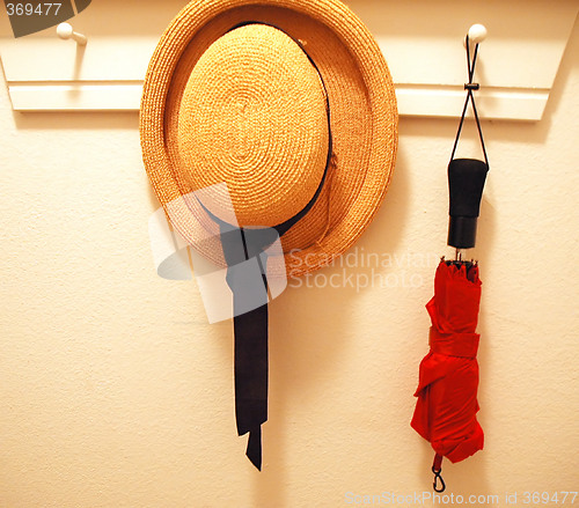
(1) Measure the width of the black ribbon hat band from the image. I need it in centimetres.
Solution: approximately 3.8 centimetres
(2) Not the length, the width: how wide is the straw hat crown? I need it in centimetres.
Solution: approximately 14.5 centimetres
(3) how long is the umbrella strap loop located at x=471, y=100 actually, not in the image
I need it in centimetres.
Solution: approximately 14.1 centimetres
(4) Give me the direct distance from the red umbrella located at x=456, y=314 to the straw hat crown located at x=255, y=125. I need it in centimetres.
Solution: approximately 29.4 centimetres
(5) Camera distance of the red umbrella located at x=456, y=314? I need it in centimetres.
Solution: approximately 48.3 centimetres
